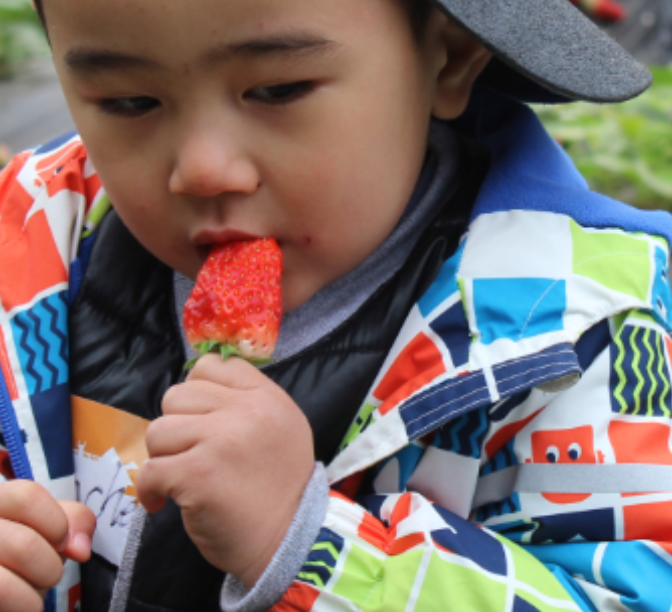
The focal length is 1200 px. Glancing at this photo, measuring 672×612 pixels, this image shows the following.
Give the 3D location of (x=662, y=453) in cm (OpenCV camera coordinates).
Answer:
(27, 12, 103)

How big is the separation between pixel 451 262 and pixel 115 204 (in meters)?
0.31

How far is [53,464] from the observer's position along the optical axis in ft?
3.84

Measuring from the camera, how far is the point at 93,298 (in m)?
1.21

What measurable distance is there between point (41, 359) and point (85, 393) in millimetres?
58

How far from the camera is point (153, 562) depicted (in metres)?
1.12

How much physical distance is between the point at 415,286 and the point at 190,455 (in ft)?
1.05

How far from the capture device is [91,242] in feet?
4.04

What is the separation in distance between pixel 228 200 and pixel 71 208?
0.92 feet

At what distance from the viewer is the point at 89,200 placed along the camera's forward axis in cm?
126

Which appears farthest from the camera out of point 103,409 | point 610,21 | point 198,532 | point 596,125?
point 610,21

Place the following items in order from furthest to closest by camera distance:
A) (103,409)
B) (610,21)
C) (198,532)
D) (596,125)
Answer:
(610,21)
(596,125)
(103,409)
(198,532)

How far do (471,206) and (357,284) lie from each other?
15cm

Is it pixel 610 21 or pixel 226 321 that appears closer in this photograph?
pixel 226 321

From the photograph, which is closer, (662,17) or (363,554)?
(363,554)

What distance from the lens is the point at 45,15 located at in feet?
3.42

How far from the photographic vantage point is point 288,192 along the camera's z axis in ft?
3.34

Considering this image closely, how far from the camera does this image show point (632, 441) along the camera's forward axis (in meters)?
1.03

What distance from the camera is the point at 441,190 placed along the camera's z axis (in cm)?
121

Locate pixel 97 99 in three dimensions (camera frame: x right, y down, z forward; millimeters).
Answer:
(-203, -176, 1005)

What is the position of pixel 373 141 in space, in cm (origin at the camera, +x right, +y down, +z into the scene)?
(3, -14, 103)

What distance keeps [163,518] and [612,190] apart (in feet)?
6.50

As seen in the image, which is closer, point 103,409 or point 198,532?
point 198,532
